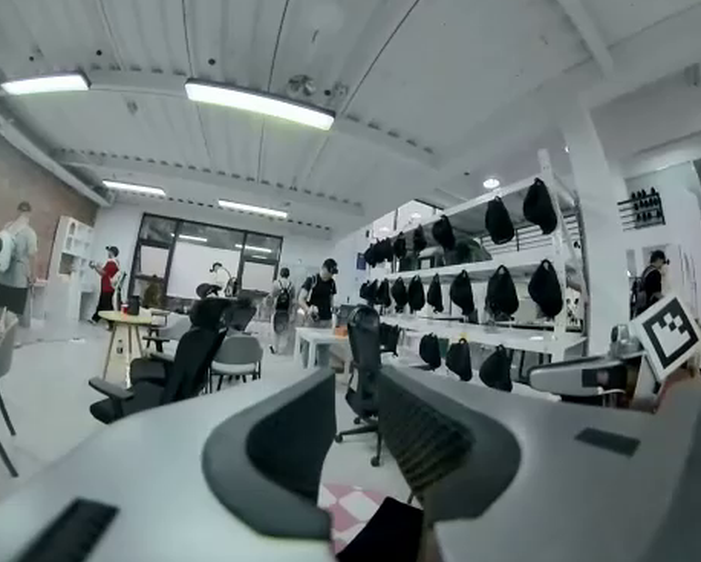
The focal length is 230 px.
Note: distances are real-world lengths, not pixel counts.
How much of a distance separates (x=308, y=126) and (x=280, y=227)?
2.67 meters

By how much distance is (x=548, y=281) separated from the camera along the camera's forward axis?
85.6cm

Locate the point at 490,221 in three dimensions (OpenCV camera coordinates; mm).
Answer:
(799, -326, 1165)

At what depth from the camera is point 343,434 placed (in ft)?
5.74

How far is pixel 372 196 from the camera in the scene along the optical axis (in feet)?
12.25

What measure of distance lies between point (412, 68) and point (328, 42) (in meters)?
0.67

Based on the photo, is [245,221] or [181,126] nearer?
[181,126]

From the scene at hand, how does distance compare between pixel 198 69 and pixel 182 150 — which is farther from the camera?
pixel 182 150

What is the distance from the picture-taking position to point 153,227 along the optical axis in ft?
12.00

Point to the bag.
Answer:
(386, 558)

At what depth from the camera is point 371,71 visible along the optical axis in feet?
4.53

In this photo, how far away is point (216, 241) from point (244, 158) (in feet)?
6.53

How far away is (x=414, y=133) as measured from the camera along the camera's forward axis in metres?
2.09

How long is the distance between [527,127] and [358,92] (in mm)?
1470

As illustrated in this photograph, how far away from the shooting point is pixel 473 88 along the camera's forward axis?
4.503 ft

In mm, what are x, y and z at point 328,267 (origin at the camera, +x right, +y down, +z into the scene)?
(-300, -184, 3106)

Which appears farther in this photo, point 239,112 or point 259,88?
point 239,112

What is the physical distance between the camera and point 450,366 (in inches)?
51.24
